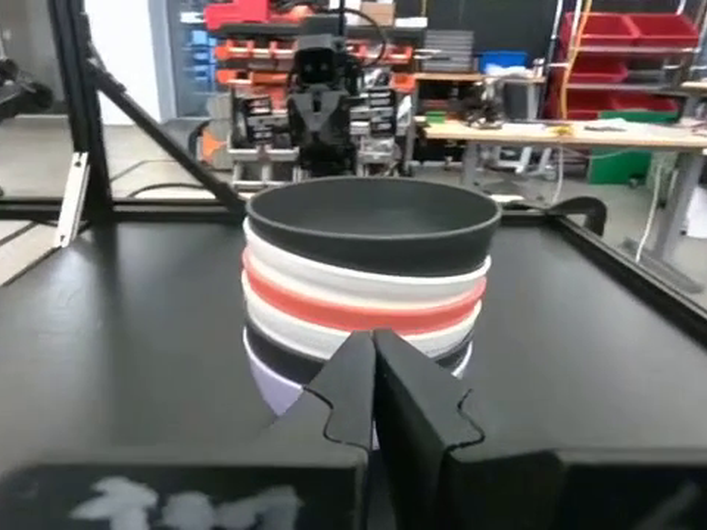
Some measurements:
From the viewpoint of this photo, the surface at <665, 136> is 2.30 m away.
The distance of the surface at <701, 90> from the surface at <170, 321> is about 4.04 m.
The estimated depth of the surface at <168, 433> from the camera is 0.30 m.
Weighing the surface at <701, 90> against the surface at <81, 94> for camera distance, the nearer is the surface at <81, 94>.
